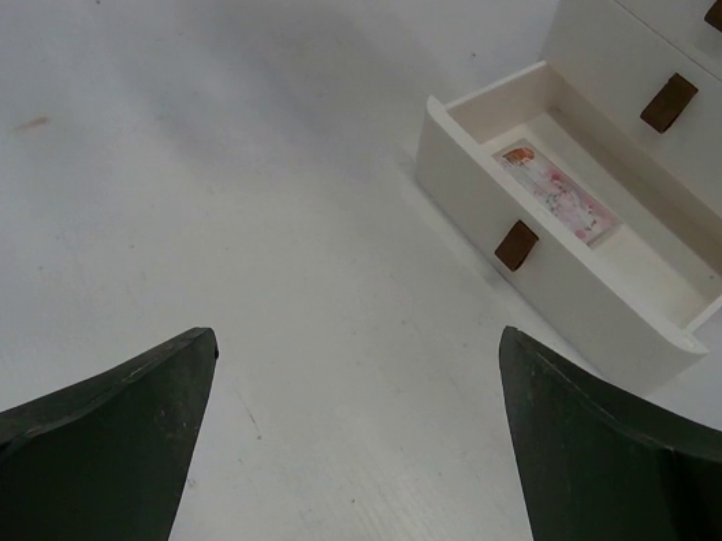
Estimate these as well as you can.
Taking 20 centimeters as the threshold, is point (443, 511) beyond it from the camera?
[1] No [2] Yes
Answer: 2
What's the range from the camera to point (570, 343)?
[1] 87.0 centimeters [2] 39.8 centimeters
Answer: 2
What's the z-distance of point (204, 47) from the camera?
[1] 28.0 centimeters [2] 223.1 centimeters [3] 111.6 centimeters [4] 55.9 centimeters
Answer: 4
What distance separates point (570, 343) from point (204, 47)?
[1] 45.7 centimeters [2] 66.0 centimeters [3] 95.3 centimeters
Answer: 1
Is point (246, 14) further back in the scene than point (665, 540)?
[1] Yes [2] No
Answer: 1
